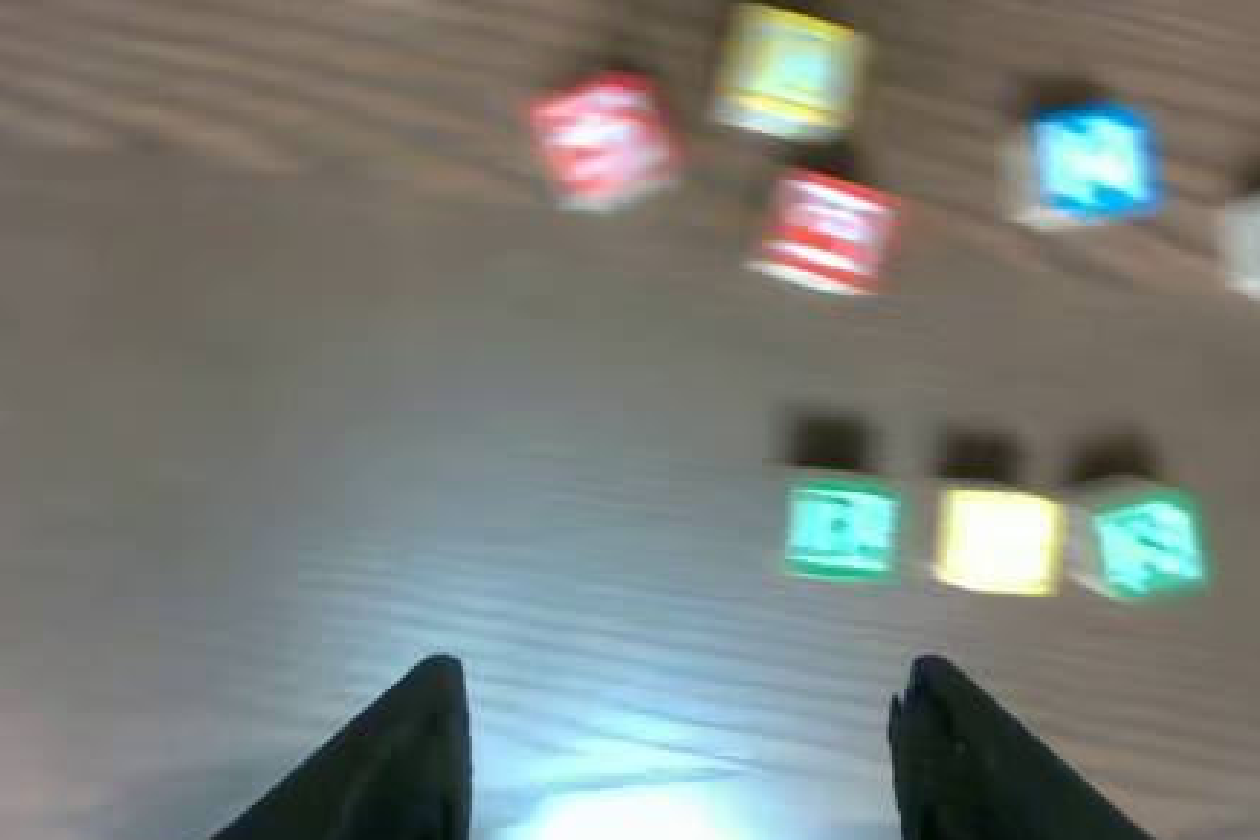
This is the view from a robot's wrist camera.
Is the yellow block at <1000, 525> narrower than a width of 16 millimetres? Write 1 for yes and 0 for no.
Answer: 0
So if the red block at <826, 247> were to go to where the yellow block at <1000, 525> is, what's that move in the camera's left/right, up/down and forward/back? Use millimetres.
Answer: right 54 millimetres, down 84 millimetres and forward 6 millimetres
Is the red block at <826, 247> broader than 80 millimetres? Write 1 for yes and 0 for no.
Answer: 0
